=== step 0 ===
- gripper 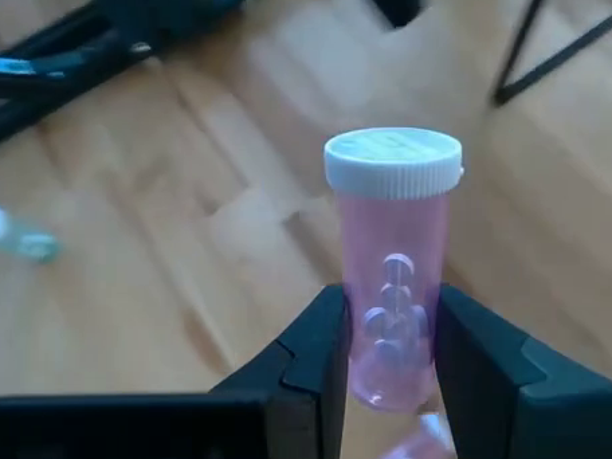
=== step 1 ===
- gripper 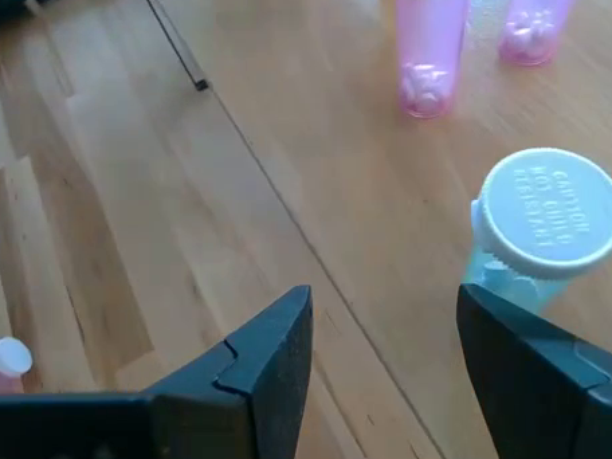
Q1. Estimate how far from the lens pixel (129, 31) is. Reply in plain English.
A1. From the lens, pixel (129, 31) is about 46.9 cm away.

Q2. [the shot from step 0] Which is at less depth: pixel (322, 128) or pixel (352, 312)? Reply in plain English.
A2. Between pixel (352, 312) and pixel (322, 128), the nearer to the camera turns out to be pixel (352, 312).

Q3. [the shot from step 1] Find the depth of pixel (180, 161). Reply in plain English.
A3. Pixel (180, 161) lies at roughly 37.4 cm from the camera.

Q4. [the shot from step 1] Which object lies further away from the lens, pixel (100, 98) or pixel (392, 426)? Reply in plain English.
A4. Of pixel (100, 98) and pixel (392, 426), the camera is farther from pixel (100, 98).

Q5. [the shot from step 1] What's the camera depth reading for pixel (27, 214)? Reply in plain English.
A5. The estimated depth of pixel (27, 214) from the camera is 37.9 cm.

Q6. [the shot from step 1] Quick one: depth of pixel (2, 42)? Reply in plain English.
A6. The scene depth at pixel (2, 42) is 49.5 cm.

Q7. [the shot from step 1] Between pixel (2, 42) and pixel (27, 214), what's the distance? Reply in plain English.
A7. The distance separating pixel (2, 42) and pixel (27, 214) is roughly 24.0 cm.

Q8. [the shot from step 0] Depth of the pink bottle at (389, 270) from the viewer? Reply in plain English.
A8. In camera coordinates, the pink bottle at (389, 270) has a depth of 8.9 cm.

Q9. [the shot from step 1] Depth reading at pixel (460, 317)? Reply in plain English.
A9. From the lens, pixel (460, 317) is about 10.1 cm away.

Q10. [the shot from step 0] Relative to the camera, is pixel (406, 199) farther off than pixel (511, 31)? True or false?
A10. False

